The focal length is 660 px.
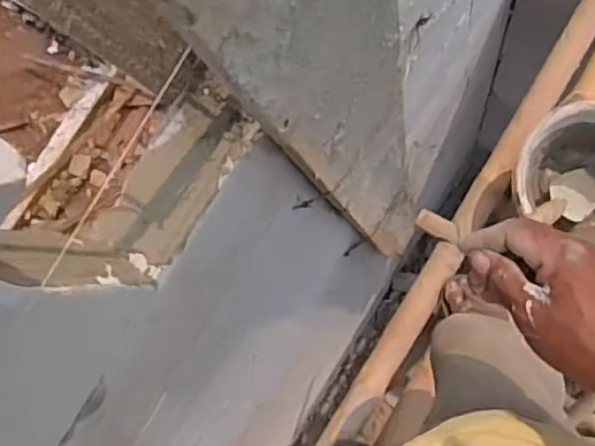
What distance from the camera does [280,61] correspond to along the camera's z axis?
41.6 centimetres

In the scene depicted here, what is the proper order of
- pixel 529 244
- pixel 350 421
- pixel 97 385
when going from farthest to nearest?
1. pixel 350 421
2. pixel 97 385
3. pixel 529 244

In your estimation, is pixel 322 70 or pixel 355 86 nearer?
pixel 322 70

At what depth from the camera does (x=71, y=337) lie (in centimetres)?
45.4

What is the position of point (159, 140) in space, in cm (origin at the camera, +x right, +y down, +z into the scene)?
(-11.3, -6.8, 55.9)

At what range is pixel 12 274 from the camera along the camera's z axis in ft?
1.24

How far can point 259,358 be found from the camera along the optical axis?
134.6 cm

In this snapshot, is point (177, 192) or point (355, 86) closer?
point (177, 192)

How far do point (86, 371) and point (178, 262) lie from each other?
10.7 centimetres

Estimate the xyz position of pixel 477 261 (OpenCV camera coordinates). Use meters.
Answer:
(0.122, 0.026, 0.439)

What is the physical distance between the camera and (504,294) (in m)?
0.41

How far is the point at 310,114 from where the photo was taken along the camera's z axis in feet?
1.81

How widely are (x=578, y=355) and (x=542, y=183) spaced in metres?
0.91

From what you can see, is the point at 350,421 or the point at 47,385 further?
the point at 350,421

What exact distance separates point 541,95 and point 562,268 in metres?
0.98

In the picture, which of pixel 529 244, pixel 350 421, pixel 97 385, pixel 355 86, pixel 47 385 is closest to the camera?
pixel 529 244

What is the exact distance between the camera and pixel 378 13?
21.00 inches

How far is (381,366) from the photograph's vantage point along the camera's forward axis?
130.4cm

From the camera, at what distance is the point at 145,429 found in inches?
29.51

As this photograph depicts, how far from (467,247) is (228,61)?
0.21 metres

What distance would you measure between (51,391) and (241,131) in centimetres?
23.7

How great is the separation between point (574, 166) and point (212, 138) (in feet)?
3.04

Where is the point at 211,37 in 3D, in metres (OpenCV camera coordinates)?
(-0.041, -0.089, 0.322)
